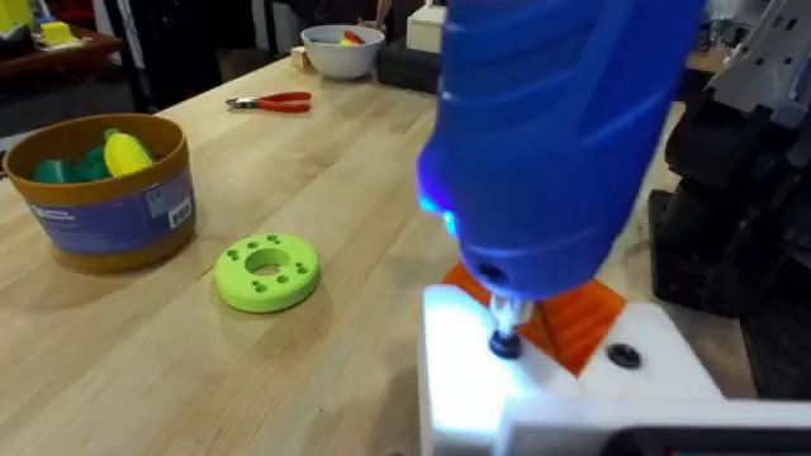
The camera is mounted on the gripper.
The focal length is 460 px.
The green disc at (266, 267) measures 85mm across.
